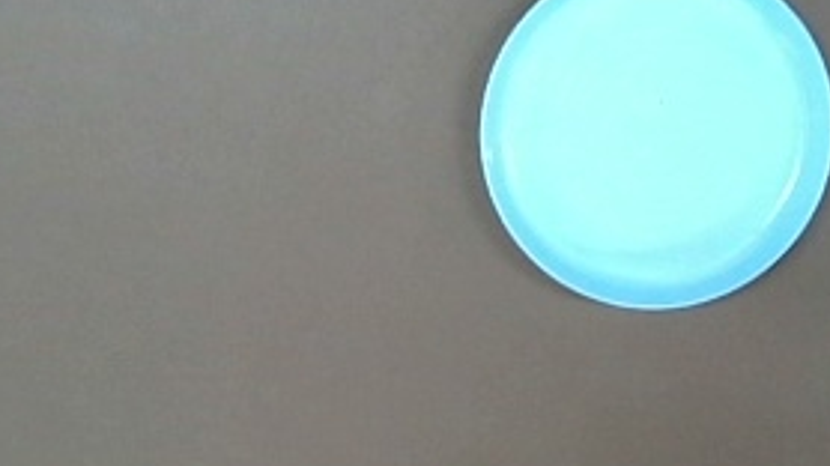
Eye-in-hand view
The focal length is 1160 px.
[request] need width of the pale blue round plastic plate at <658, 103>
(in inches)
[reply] 7.3 in
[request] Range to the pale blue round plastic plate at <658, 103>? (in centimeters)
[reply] 61.4 cm
